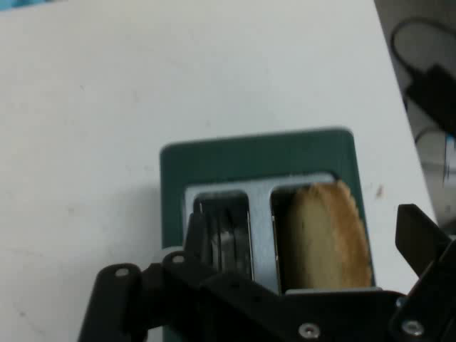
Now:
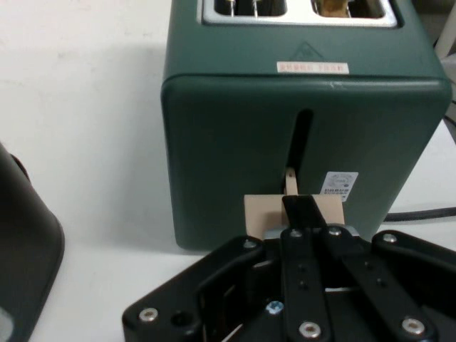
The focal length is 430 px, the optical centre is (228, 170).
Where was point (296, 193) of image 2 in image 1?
out of view
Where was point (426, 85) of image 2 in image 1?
out of view
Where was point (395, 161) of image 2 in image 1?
out of view
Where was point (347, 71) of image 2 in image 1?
out of view
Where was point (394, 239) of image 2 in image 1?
out of view
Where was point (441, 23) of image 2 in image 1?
out of view
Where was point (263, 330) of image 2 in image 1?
out of view
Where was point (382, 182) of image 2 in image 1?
out of view
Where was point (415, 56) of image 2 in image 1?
out of view
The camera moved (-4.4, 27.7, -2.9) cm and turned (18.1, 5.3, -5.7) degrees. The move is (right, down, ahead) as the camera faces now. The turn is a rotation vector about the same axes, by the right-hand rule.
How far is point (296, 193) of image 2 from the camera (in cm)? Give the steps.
Match in image 1: out of view, so can't triangulate
Depth by eye ≈ 21.5 cm
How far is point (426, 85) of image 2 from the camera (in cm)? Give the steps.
Match in image 1: out of view, so can't triangulate
Depth by eye ≈ 18.7 cm
